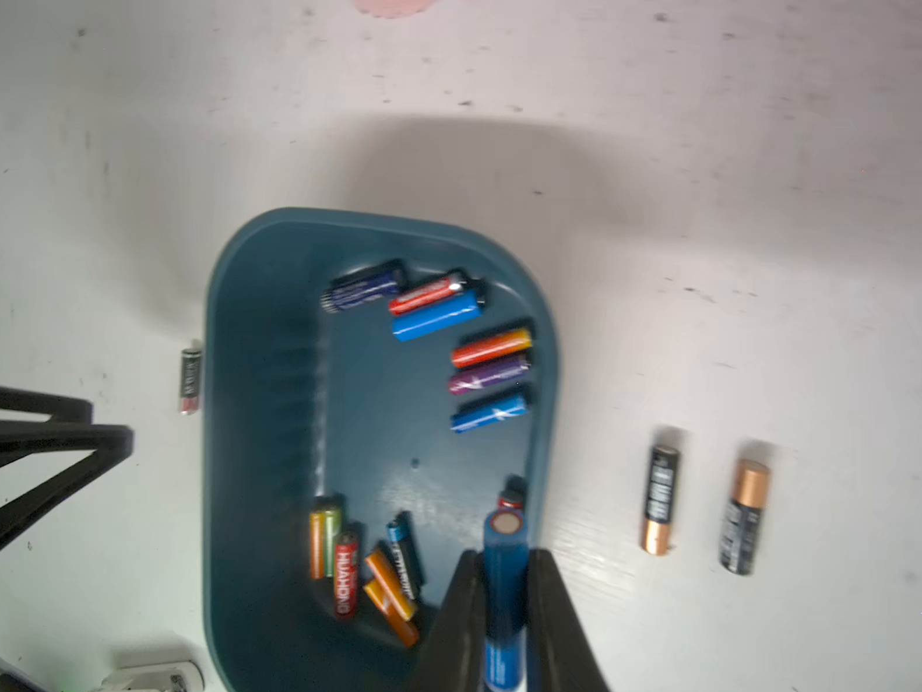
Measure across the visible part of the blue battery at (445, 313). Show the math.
True span ≈ 5.2 cm
Edge pixels: (393, 333), (483, 299)
Apparent span = √((483 − 393)² + (333 − 299)²) = 96 px
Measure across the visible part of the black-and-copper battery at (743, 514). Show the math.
True span ≈ 5.1 cm
Edge pixels: (732, 572), (755, 461)
Apparent span = √((755 − 732)² + (572 − 461)²) = 113 px
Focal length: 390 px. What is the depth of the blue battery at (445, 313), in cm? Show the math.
Depth = focal length × true span ÷ apparent span = 390 × 5.2 ÷ 96 = 21.1 cm
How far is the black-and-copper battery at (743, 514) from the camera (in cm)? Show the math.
Depth = focal length × true span ÷ apparent span = 390 × 5.1 ÷ 113 = 17.6 cm
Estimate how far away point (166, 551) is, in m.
0.300
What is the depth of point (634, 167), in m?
0.184
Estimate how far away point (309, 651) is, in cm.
22.7
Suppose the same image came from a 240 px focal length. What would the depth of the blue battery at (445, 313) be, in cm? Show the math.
Depth = focal length × true span ÷ apparent span = 240 × 5.2 ÷ 96 = 13.0 cm
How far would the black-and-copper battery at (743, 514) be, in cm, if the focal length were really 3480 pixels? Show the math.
Depth = focal length × true span ÷ apparent span = 3480 × 5.1 ÷ 113 = 157.1 cm
